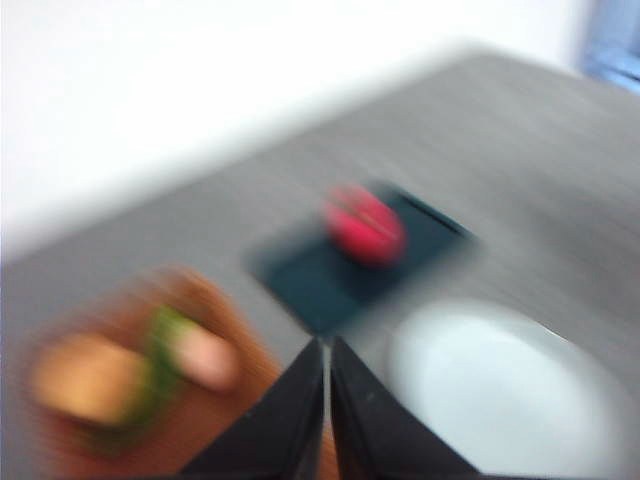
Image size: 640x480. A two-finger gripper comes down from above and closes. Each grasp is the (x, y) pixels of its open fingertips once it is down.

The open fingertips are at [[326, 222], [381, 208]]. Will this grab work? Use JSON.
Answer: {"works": false, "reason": "slips"}

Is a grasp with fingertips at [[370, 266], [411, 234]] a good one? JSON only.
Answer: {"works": false, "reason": "slips"}

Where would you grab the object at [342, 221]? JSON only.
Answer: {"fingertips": [[331, 230], [390, 226]]}

